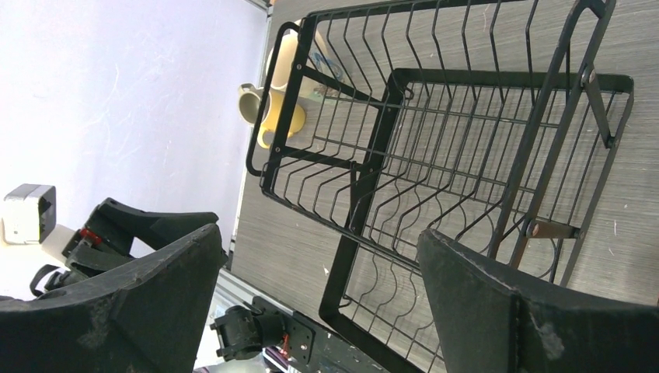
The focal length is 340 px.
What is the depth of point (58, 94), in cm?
63.4
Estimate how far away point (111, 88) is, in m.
0.694
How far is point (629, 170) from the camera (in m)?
0.354
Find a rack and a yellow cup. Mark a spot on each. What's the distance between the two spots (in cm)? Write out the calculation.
Rack: at (461, 143), depth: about 45.9 cm
Yellow cup: at (250, 93), depth: about 64.4 cm
Gap in the image plane: about 35.1 cm
Depth gap = 64.4 - 45.9 = 18.5 cm
Total distance = sqrt(gap in the image plane^2 + depth gap^2) = sqrt(35.1^2 + 18.5^2) = 39.7 cm
